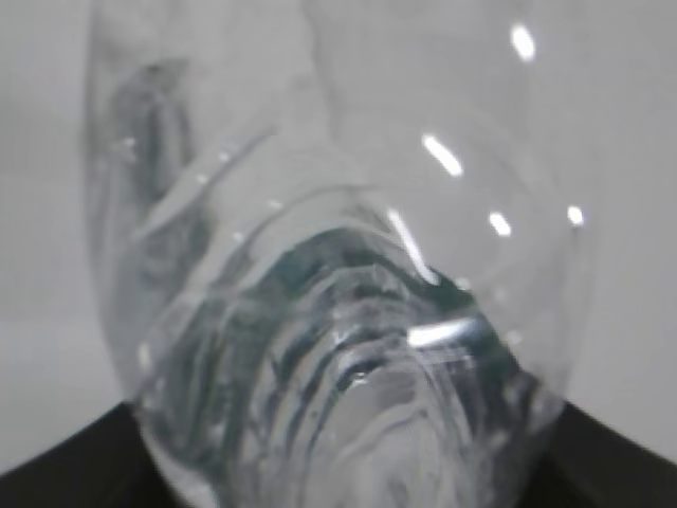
The spot at pixel column 34, row 454 vs the spot at pixel column 595, row 110: is the first one farther from the camera?
(A) No (B) Yes
-> A
how far the spot at pixel column 7, row 409 from the spot at pixel column 595, row 110
(A) 207mm (B) 415mm
-> B
What's the depth of the spot at pixel column 76, row 319 in this frame?
(A) 299mm (B) 171mm (C) 55mm (D) 97mm
-> A
